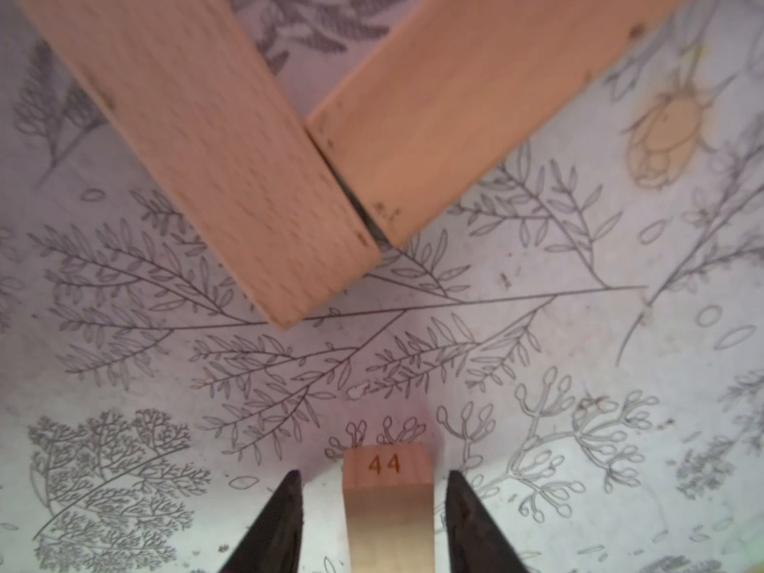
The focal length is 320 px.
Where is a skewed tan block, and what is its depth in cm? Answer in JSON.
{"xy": [166, 63], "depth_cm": 6.0}
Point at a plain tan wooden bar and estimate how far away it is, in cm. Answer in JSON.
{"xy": [474, 71], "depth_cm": 6.0}
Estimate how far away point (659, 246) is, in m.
0.08
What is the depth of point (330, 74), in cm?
6.8
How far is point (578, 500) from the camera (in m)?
0.10
